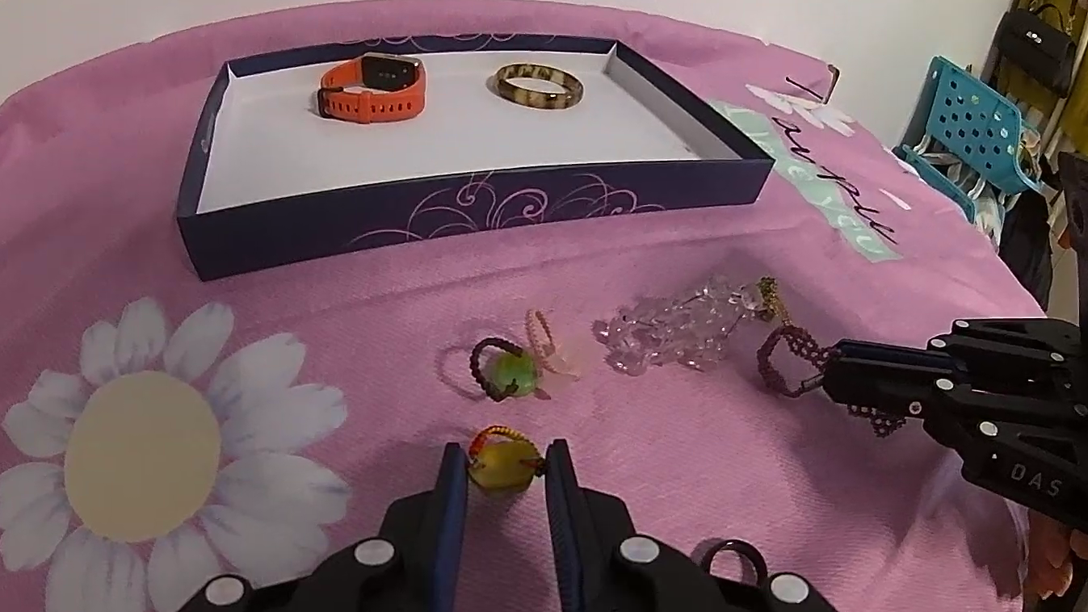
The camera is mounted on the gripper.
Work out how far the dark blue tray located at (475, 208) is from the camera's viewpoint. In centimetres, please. 20.3 cm
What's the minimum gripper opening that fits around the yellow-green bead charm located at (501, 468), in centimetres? 1.9 cm
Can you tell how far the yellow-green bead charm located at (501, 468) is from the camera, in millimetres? 124 mm
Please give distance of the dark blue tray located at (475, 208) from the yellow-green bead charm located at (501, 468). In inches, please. 4.6 in
